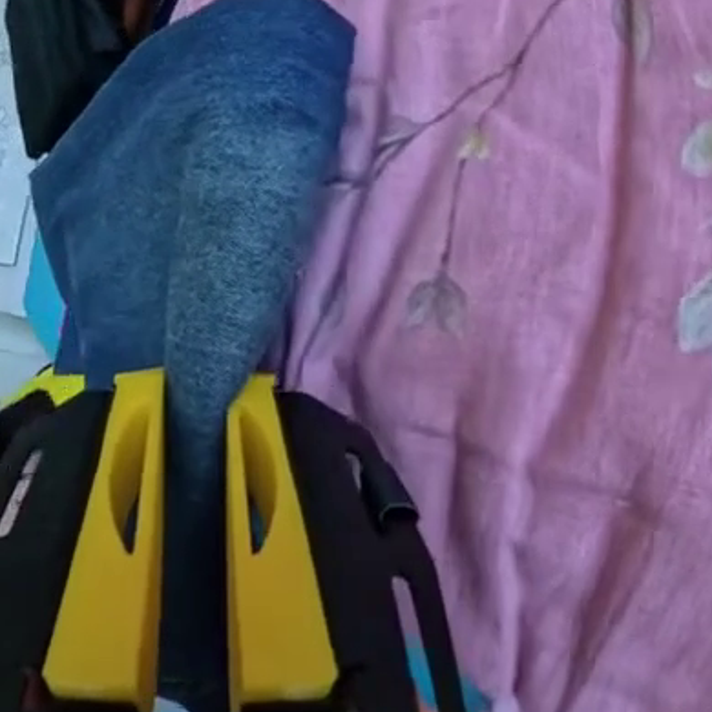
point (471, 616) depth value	158mm
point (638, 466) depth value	123mm
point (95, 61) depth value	498mm
